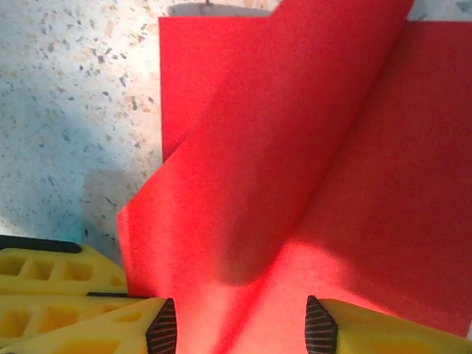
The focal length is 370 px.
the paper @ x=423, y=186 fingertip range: 5.4 cm
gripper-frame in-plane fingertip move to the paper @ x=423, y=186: right: 4.2 cm, up: 3.4 cm
